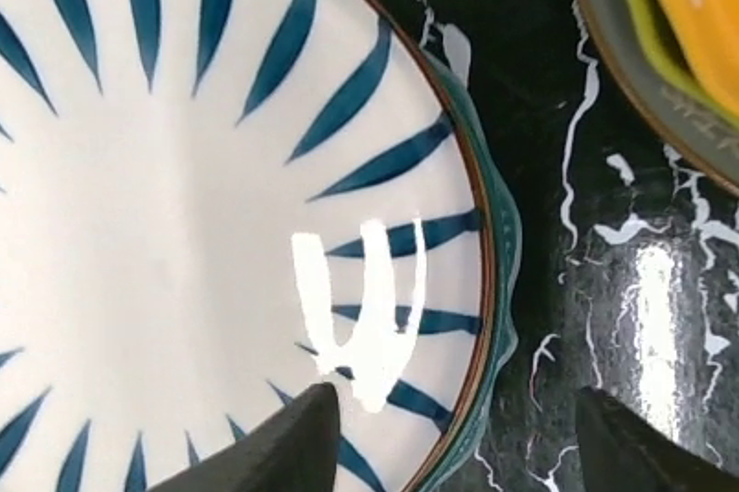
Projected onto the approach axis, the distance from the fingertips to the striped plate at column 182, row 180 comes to 8.1cm.
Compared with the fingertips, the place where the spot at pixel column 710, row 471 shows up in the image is lower.
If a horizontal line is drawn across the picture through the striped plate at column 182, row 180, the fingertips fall below it.
